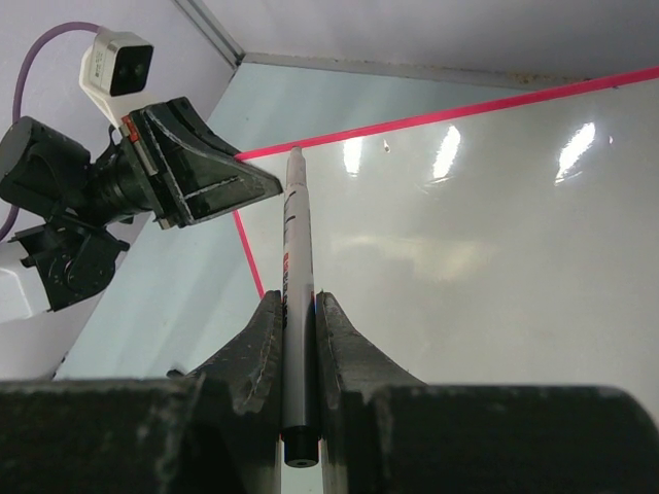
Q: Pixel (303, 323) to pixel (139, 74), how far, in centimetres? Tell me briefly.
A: I get 32.4 centimetres.
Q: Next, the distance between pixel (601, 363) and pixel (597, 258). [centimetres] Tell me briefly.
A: Roughly 7.5 centimetres.
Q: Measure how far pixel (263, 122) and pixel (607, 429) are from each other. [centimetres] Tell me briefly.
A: I'd say 74.5 centimetres.
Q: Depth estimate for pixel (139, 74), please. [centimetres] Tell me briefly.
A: 35.6 centimetres.
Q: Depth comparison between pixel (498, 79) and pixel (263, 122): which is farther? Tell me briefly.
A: Pixel (263, 122) is more distant.
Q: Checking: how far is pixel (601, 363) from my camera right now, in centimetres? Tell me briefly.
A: Depth: 29.9 centimetres.
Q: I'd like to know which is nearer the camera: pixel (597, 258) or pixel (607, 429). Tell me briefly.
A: Pixel (607, 429), by the look of it.
